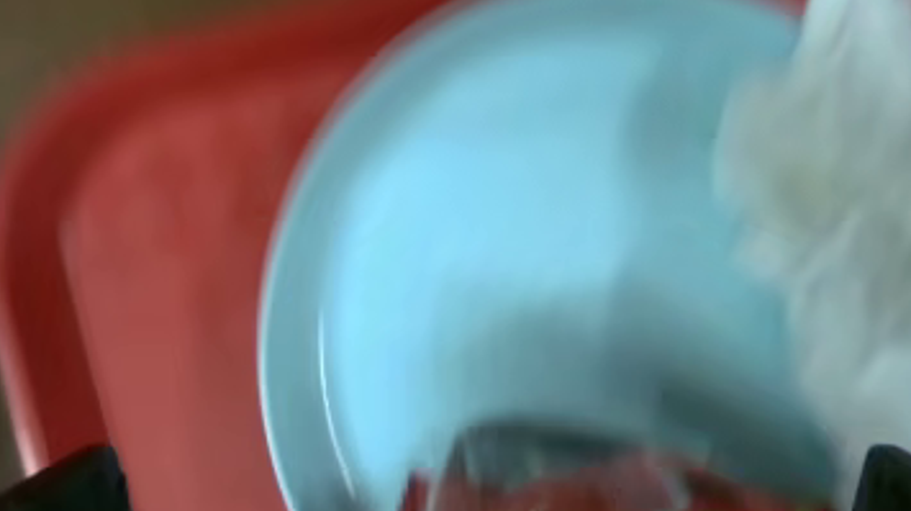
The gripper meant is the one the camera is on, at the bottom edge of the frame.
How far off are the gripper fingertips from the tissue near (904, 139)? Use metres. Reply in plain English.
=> Straight-line range from the fingertips to the tissue near (904, 139): 0.13 m.
